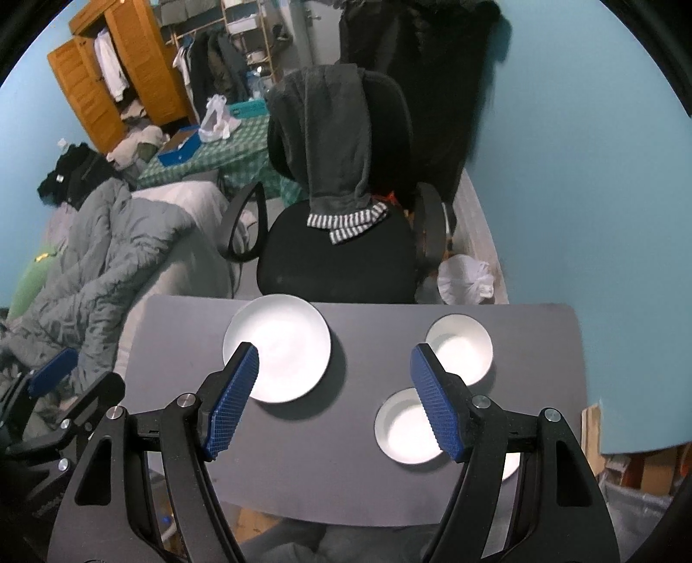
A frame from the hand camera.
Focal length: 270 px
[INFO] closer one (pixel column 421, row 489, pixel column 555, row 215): Pixel column 421, row 489.
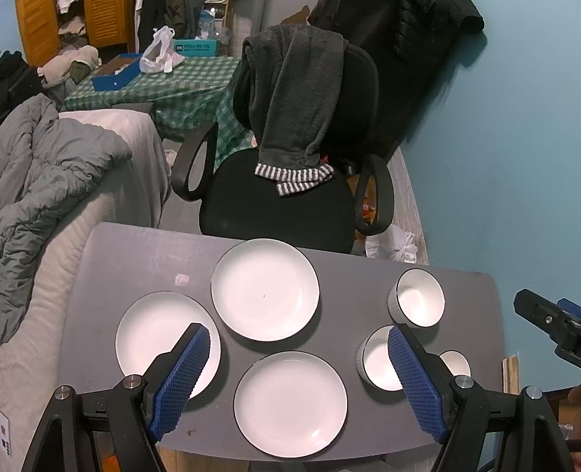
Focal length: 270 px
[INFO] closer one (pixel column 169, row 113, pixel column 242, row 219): Pixel column 242, row 219.
